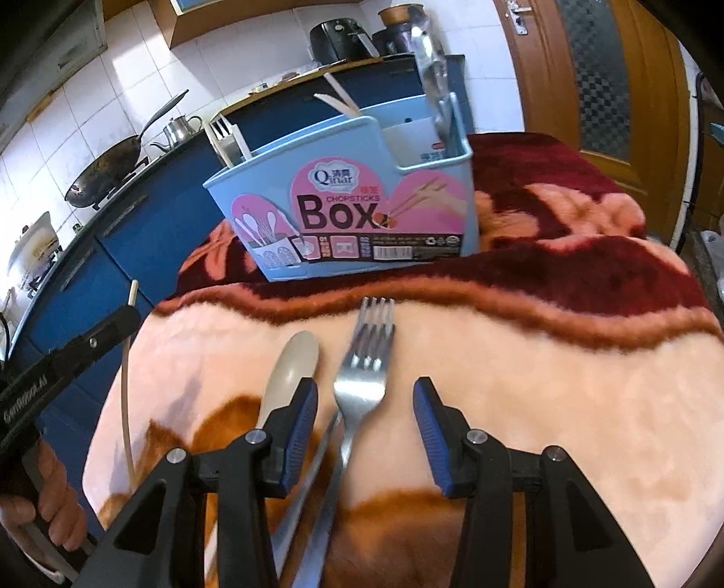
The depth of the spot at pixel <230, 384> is 0.171 m.
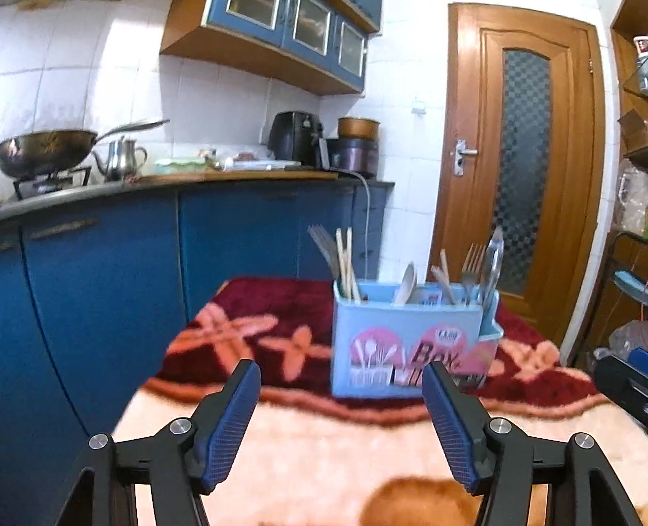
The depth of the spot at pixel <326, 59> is 1.230 m.
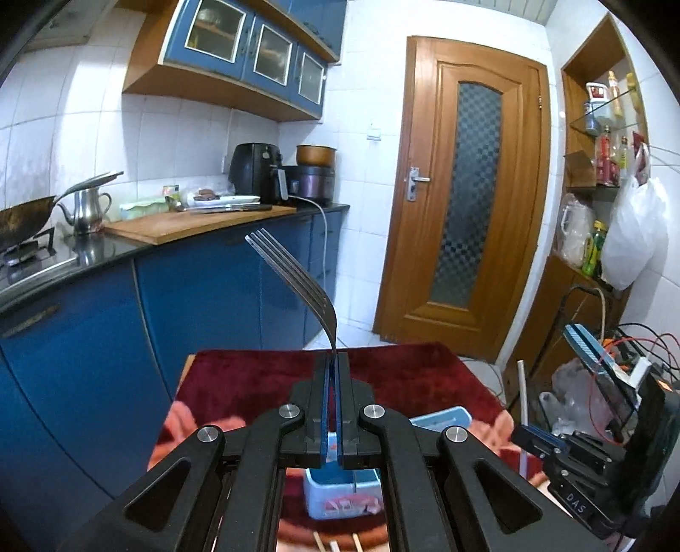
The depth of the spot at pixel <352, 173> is 1.432 m.
